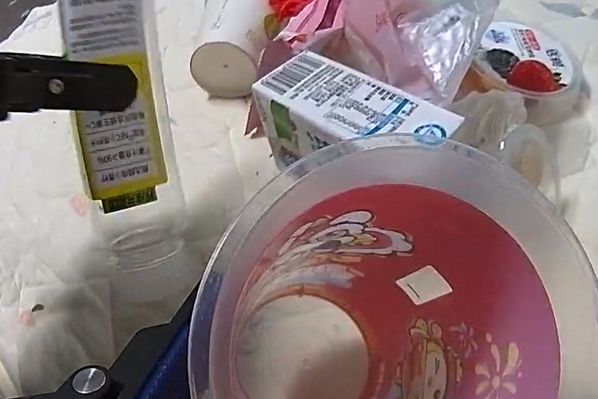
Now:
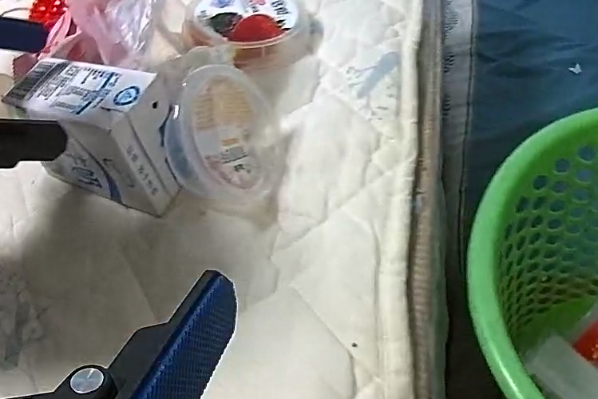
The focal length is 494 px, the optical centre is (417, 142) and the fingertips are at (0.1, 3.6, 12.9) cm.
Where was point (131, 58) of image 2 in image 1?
[430, 90]
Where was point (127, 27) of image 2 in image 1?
[433, 56]
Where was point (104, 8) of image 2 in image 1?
[398, 22]
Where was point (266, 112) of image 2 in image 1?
[546, 174]
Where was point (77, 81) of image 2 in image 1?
[359, 95]
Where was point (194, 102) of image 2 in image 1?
[508, 162]
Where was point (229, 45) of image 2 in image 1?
[515, 92]
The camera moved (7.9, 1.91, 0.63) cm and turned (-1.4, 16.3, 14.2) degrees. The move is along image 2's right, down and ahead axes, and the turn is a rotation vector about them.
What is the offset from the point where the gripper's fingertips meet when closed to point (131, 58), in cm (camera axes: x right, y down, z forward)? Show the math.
Match in image 1: (430, 90)
Lens distortion: too large to triangulate
Estimated depth ≈ 20.9 cm
Right of the camera ≈ -14.0 cm
Down from the camera ≈ -4.1 cm
Offset = (right, down, depth) - fingertips = (-14.0, -4.1, 20.9) - (0.1, 3.6, 12.9) = (-14.1, -7.7, 8.0) cm
Between the fingers? no
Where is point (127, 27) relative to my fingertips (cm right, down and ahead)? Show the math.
Match in image 1: (433, 56)
Lens distortion: too large to triangulate
Estimated depth ≈ 21.1 cm
Right of the camera ≈ -14.5 cm
Down from the camera ≈ -5.7 cm
Offset = (right, down, depth) - fingertips = (-14.5, -5.7, 21.1) - (0.1, 3.6, 12.9) = (-14.6, -9.3, 8.2) cm
Between the fingers? no
